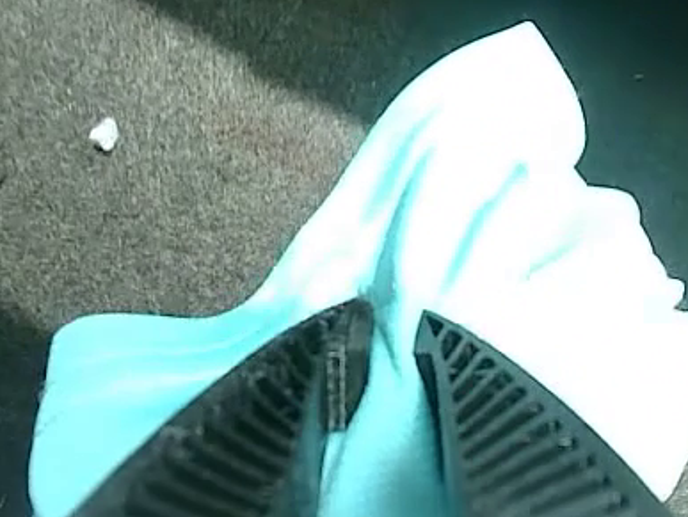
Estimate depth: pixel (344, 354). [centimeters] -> ~12.5 cm
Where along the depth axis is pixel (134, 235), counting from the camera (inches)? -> ~10.2 in
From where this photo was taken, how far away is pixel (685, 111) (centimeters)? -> ~26.8 cm
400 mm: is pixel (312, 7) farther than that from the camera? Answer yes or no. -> no
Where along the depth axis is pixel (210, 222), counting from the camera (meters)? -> ~0.260 m
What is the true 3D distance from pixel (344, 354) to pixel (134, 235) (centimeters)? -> ~15.1 cm
